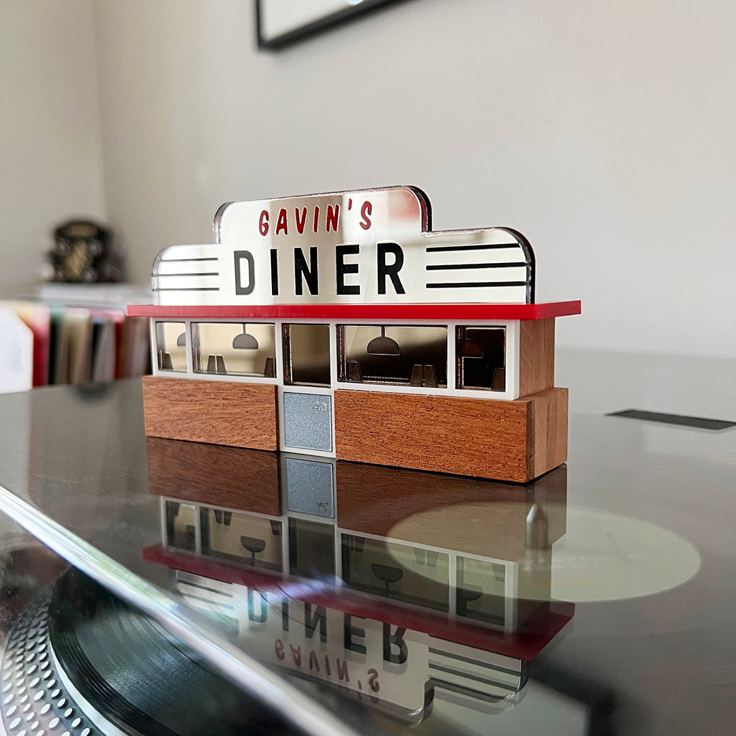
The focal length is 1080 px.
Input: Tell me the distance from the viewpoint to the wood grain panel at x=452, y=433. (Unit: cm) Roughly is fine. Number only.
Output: 33
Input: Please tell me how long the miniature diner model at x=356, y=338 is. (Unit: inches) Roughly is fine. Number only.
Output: 5
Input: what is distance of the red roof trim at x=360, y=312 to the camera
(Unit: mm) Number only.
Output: 334
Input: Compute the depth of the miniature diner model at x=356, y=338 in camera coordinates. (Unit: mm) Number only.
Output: 344
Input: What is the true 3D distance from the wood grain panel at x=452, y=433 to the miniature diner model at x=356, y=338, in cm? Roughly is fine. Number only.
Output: 5
